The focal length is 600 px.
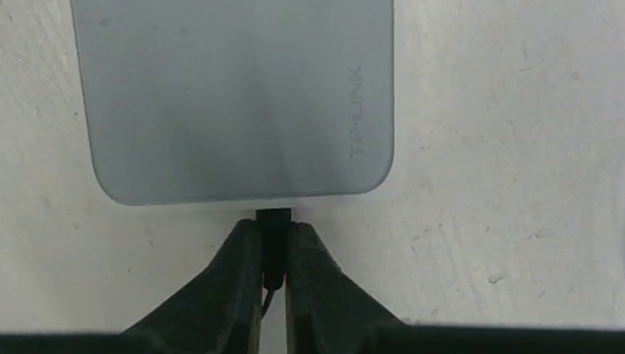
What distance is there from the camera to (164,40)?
11.9 cm

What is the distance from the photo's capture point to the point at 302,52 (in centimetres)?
12.2

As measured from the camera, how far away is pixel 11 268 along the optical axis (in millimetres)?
154

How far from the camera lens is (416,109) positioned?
14.9 cm

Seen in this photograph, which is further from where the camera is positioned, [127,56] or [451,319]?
[451,319]

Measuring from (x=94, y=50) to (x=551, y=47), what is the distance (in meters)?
0.11

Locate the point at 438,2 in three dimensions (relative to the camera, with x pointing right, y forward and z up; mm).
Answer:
(30, 142, 42)

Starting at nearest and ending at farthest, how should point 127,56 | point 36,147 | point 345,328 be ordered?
point 345,328, point 127,56, point 36,147

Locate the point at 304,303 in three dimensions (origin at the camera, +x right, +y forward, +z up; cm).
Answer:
(-0.1, 9.2, -1.9)

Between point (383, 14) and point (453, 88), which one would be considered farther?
point (453, 88)

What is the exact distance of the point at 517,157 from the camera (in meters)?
0.15

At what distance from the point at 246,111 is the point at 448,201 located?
0.06m

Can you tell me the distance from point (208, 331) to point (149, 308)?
0.09m

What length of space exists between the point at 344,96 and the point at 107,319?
3.54 inches

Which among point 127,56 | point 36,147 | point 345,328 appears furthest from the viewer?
point 36,147

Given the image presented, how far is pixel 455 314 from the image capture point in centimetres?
16.5

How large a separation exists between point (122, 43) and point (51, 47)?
3.2 cm

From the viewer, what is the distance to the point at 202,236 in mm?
155

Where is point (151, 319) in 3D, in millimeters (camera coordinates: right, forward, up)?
(-23, 86, -21)

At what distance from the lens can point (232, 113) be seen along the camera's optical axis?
124mm

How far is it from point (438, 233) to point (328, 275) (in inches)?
2.39

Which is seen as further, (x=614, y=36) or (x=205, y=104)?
(x=614, y=36)

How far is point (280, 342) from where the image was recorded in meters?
0.16
